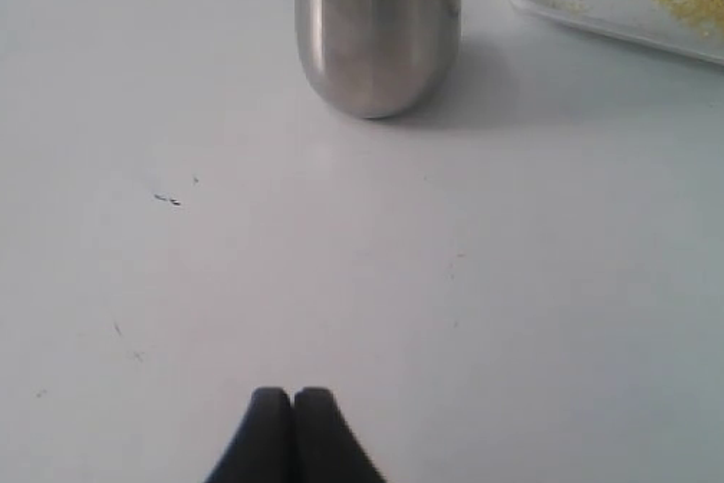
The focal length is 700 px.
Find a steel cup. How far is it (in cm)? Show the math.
Pixel: (379, 28)
Opposite edges: (295, 28), (458, 28)
Span in the image = 458 - 295 = 163 px
Actual span ≈ 7.4 cm
Distance from the camera = focal length · actual span / span in the image = 700 · 7.4 / 163 = 31.8 cm
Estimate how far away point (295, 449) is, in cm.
9.4
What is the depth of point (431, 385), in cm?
24.3
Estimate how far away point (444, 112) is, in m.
0.342
